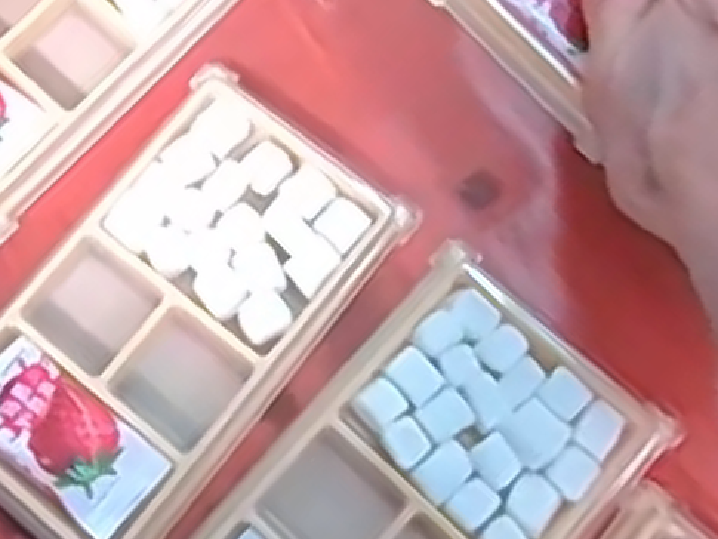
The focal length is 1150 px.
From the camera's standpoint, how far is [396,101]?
0.352 m

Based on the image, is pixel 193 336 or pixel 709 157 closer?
pixel 709 157

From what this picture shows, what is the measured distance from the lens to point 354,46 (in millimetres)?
356

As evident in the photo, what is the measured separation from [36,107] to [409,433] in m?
0.148

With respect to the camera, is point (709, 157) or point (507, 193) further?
point (507, 193)

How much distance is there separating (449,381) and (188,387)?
73 millimetres

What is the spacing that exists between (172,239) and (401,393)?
7.8 cm

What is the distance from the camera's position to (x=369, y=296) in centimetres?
33.7

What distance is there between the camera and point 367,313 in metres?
0.336

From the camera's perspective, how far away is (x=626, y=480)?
0.317 metres

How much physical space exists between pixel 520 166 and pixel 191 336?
110mm

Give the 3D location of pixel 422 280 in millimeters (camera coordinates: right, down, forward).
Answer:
(18, 3, 335)

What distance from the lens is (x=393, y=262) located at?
1.114ft

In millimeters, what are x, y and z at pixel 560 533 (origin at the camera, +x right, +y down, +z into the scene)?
(52, 69, 316)

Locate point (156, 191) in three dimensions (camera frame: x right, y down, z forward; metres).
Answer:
(-0.059, -0.023, 0.331)

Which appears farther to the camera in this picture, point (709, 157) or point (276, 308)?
point (276, 308)

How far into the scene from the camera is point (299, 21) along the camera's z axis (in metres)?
0.356

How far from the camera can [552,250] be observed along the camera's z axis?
350 mm

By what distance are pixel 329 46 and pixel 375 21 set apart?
0.055 feet

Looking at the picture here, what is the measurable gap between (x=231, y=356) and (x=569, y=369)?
0.093m

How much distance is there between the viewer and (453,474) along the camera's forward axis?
31.9 centimetres
